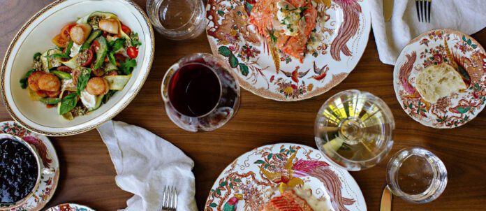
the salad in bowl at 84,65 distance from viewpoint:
800 mm
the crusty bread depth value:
780 mm
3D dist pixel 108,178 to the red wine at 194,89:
223 mm
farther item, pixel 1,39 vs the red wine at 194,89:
pixel 1,39
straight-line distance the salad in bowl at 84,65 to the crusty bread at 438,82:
510 mm
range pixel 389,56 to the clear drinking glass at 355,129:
115 mm
